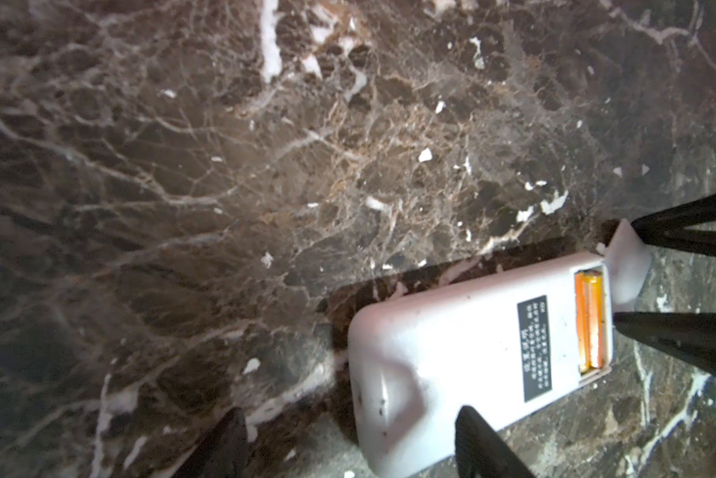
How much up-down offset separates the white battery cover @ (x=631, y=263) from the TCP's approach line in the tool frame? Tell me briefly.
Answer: About 1 mm up.
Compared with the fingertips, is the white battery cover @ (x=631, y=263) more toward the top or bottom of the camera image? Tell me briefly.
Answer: The white battery cover @ (x=631, y=263) is closer to the top edge than the fingertips.
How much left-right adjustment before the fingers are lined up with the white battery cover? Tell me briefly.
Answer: 157 mm to the right, roughly.
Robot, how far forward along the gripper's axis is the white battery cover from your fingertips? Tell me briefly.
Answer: Close to 86 mm.
